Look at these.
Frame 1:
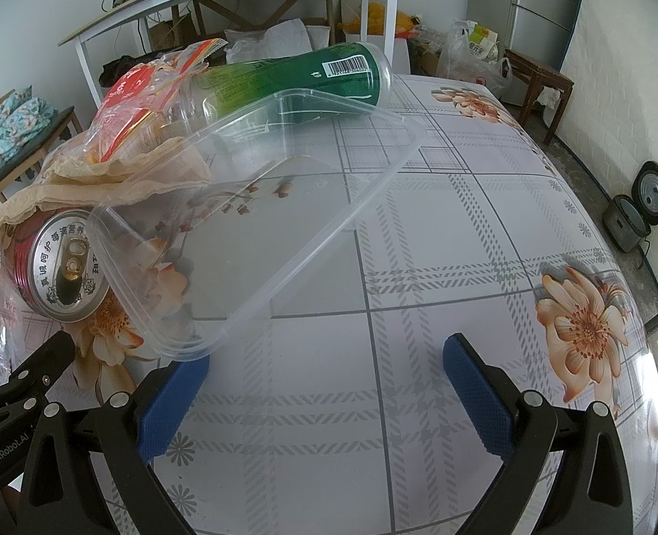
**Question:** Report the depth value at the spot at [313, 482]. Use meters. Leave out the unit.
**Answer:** 0.085

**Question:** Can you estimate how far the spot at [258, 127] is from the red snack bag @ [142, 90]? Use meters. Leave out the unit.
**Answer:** 0.088

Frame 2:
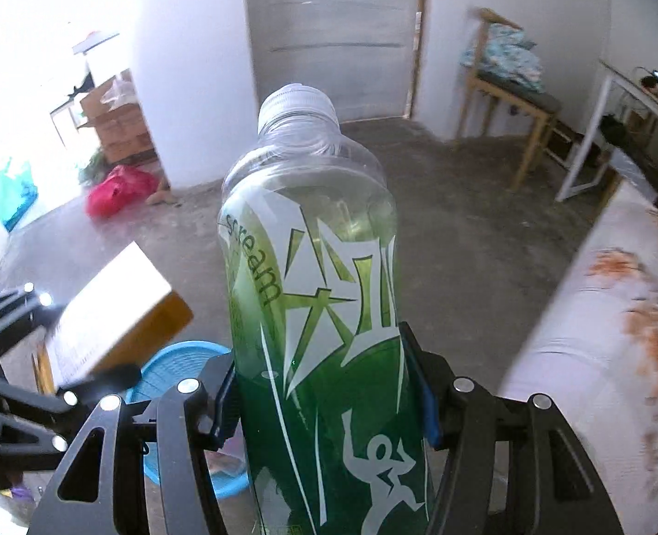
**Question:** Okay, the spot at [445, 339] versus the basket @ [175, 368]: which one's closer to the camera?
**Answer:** basket @ [175, 368]

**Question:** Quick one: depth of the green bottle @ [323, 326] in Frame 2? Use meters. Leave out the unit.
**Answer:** 0.081

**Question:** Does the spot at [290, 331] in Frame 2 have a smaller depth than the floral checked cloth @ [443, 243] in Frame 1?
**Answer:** Yep.

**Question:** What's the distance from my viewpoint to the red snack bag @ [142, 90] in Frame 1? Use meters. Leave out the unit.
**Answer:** 0.126

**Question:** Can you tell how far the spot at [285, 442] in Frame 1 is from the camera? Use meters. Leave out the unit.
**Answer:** 0.094

